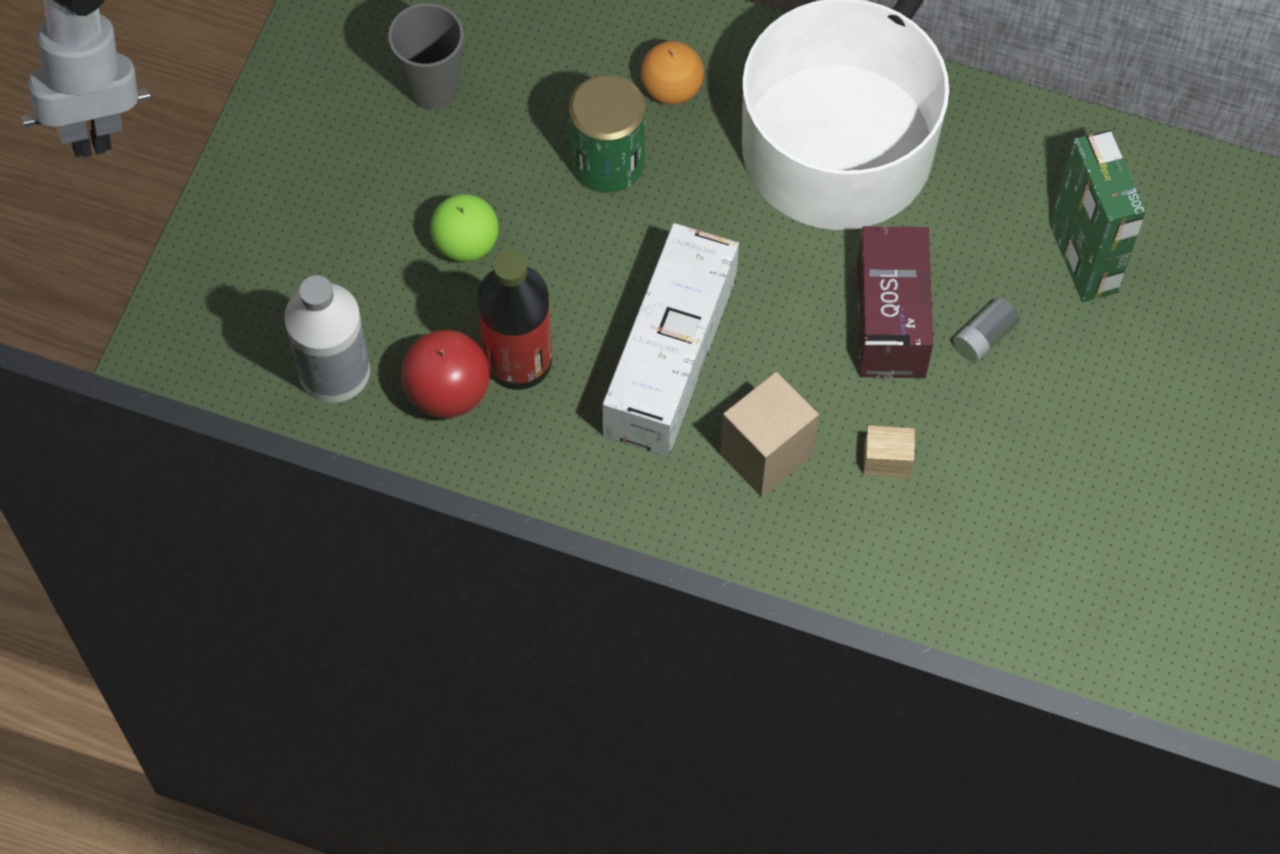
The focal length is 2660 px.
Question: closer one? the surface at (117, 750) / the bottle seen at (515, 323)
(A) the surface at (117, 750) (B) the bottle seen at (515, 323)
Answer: (B)

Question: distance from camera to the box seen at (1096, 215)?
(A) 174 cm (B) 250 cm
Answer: (B)

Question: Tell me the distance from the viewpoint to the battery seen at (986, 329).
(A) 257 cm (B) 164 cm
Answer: (A)

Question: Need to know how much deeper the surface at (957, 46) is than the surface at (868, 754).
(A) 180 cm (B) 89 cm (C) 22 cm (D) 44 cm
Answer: (B)

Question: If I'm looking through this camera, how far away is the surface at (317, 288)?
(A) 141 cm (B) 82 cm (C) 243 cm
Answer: (C)

